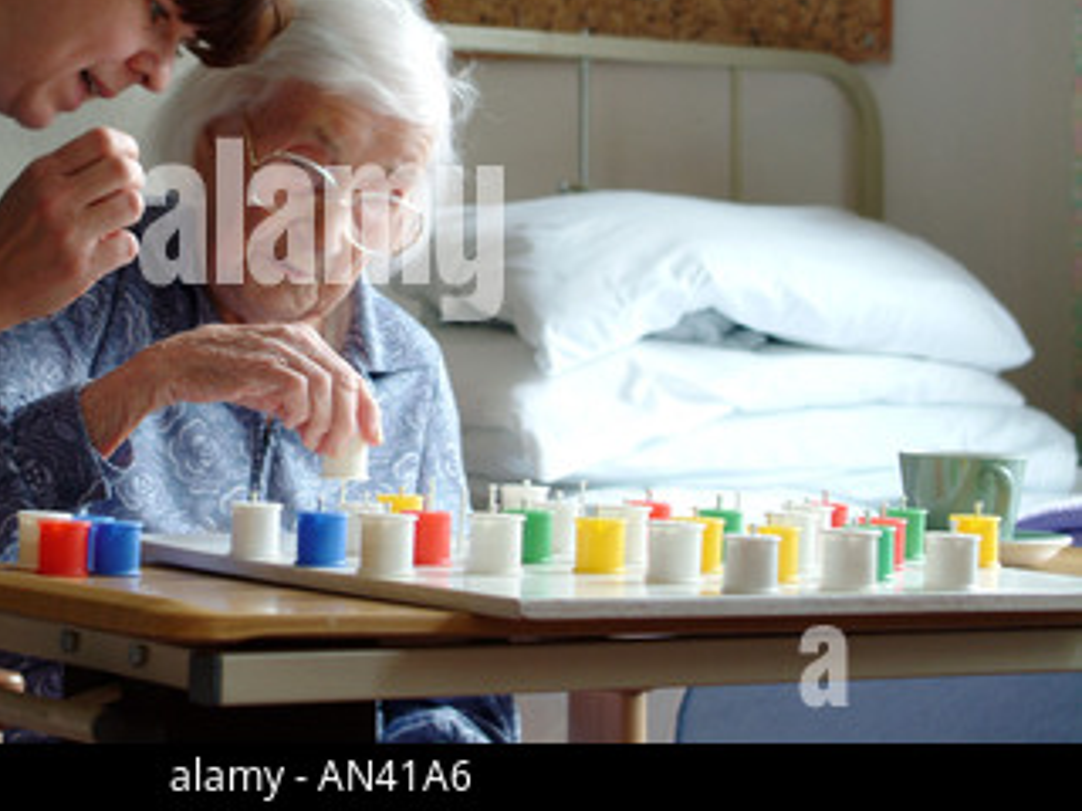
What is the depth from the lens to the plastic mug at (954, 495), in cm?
140.0
